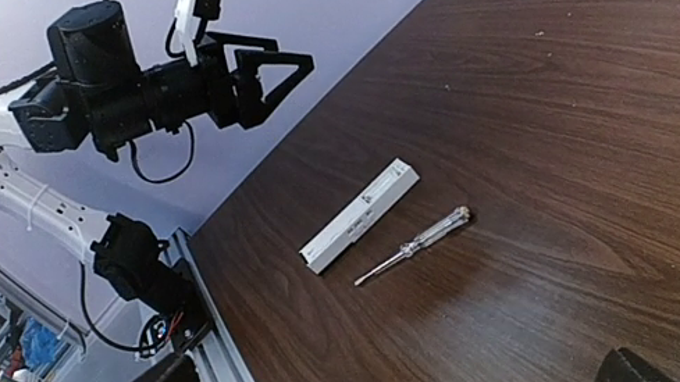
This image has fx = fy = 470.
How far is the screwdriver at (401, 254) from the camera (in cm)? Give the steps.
True size ≈ 13.0 cm
Edges: (356, 285), (469, 210)
Size in pixels = sqrt((469 - 356)^2 + (285 - 210)^2) = 136 px
Depth = focal length * true size / size in pixels = 470 * 13.0 / 136 = 44.9 cm
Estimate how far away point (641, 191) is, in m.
0.34
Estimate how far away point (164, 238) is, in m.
0.76
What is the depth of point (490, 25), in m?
0.67
